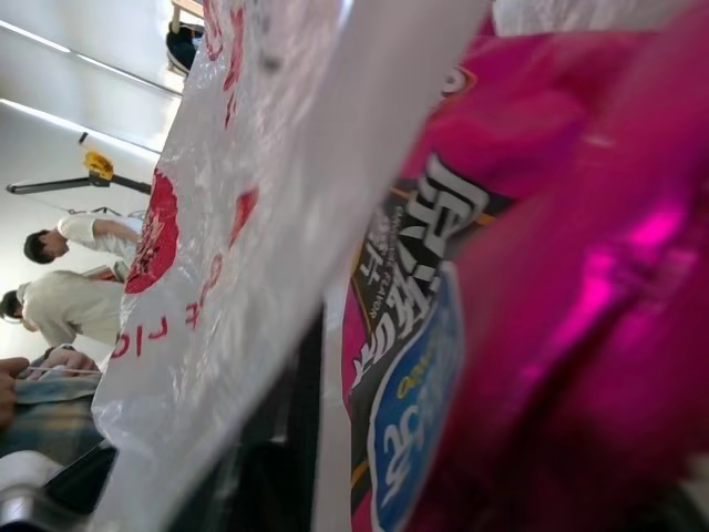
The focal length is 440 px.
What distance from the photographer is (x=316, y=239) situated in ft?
0.27

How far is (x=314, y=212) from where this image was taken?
8.3 centimetres

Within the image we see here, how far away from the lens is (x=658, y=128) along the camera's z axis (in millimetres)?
68

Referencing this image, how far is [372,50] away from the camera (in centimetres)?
8.3

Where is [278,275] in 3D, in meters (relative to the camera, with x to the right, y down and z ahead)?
(-0.013, 0.002, 0.082)

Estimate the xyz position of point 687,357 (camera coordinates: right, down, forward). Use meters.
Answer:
(0.048, 0.013, 0.061)

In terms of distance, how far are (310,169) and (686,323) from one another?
6.6 centimetres

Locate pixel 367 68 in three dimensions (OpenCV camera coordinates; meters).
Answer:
(0.004, -0.038, 0.083)

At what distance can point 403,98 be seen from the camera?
8.3 cm

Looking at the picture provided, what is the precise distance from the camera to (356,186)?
0.08 meters

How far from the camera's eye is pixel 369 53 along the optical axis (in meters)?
0.08

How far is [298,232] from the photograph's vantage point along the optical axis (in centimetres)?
8.3

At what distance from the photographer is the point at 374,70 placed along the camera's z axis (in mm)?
82
